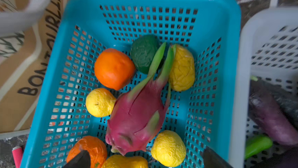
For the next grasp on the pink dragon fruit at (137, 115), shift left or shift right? left
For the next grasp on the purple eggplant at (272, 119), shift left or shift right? right
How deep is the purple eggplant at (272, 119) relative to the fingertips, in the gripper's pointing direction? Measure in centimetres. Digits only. 7
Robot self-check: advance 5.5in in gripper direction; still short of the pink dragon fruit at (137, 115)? no
